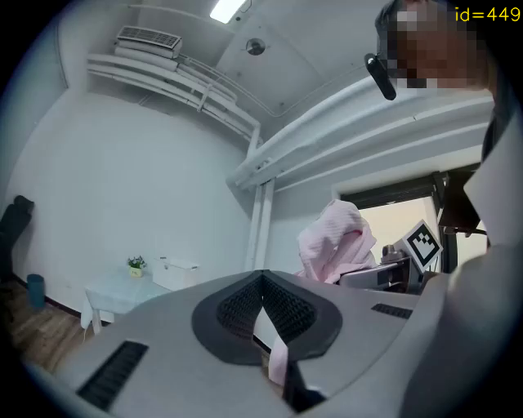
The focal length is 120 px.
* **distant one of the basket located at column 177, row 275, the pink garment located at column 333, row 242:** the basket
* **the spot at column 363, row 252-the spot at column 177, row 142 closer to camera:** the spot at column 363, row 252
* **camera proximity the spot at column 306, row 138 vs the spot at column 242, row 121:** the spot at column 306, row 138
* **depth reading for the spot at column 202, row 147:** 1406 millimetres
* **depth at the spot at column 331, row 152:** 968 millimetres
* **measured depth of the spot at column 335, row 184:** 995 millimetres
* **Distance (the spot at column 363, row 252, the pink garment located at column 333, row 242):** 64 millimetres
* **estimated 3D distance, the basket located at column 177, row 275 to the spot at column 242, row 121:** 1925 millimetres
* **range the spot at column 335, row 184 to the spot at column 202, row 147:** 1586 millimetres
